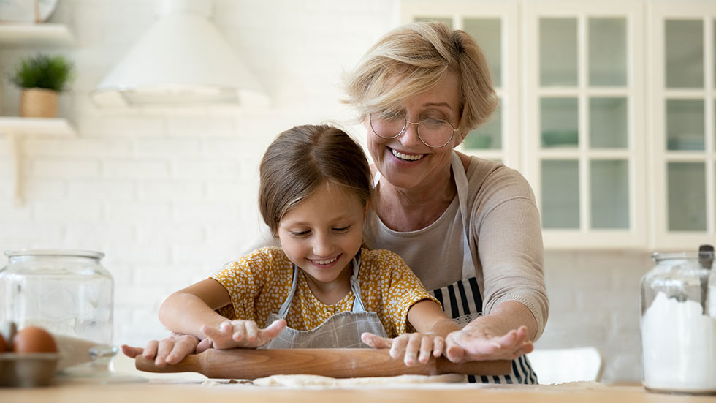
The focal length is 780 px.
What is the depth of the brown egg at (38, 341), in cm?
88.0
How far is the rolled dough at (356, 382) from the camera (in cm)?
106.2
